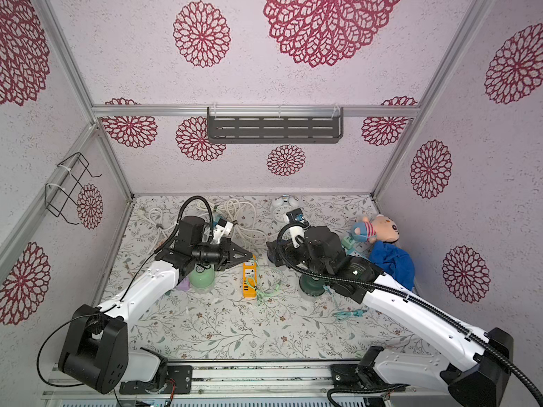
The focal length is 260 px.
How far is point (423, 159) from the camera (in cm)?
97.7
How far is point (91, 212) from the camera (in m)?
0.981
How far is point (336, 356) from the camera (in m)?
0.799
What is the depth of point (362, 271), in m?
0.520
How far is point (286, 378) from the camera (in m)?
0.770
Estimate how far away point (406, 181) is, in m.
1.074
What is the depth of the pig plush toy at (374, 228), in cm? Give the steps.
Endpoints: (351, 228), (398, 228)
Actual size ≈ 17.4 cm
Size in the image = 398 - 351 = 47 px
Distance from the camera = focal length · actual size / size in the image = 260 · 17.4 / 47 = 96.3 cm
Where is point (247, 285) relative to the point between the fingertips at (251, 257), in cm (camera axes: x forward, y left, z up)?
14.2, 0.9, -11.8
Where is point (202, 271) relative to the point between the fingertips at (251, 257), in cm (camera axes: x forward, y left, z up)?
9.9, 15.8, -6.3
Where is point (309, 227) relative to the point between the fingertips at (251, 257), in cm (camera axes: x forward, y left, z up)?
-14.4, -13.3, 9.0
